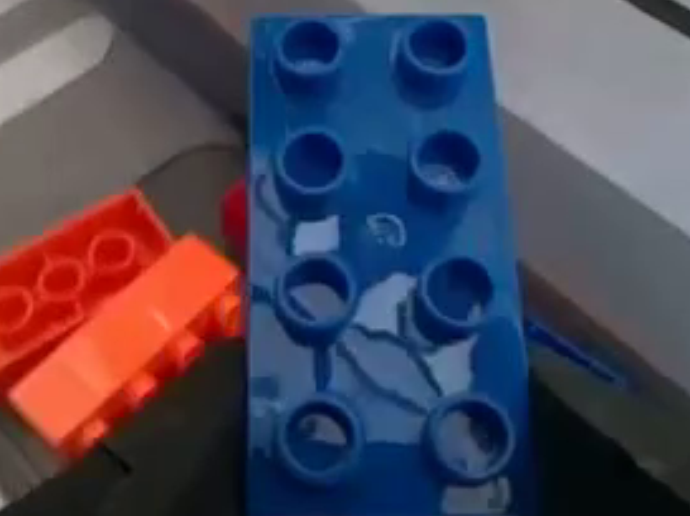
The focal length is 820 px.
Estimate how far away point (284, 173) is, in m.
0.095
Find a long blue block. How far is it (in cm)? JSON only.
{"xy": [377, 259], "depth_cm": 9.5}
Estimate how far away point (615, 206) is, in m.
0.189
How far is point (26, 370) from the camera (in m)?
0.206
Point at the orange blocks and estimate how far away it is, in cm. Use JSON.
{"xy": [84, 307], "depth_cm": 21.8}
